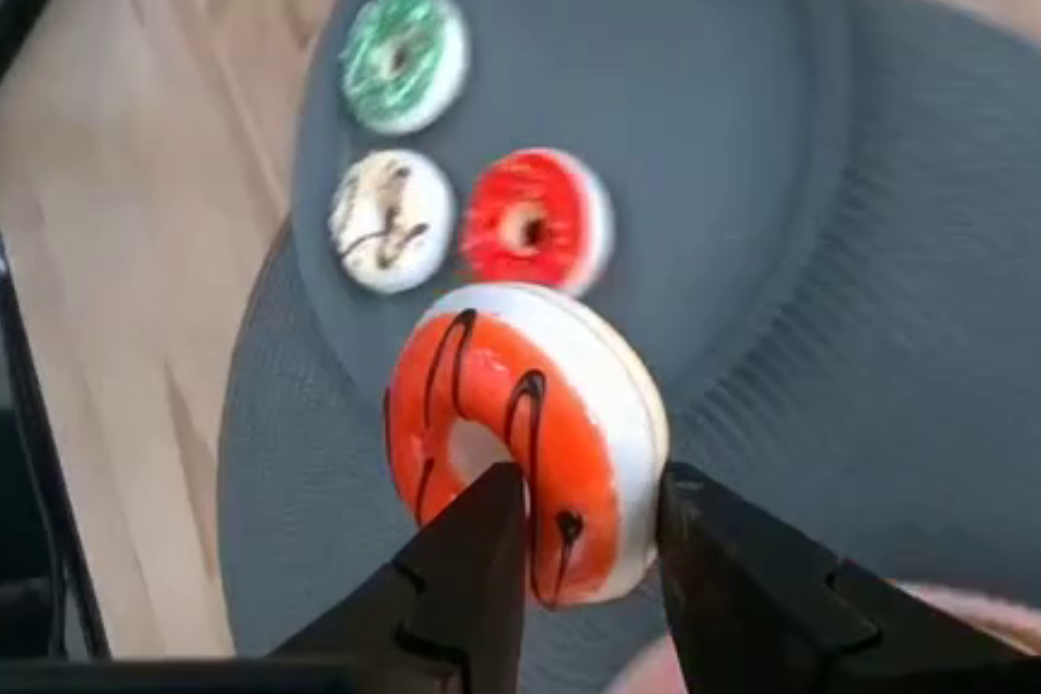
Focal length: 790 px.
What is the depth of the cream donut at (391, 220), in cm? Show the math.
Physical span ≈ 4.8 cm
Edges: (381, 292), (400, 149)
Apparent span = √((400 − 381)² + (292 − 149)²) = 144 px
Depth = focal length × physical span / apparent span = 790 × 4.8 / 144 = 26.3 cm
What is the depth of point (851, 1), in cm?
19.9
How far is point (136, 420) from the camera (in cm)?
39.0
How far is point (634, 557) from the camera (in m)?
0.10
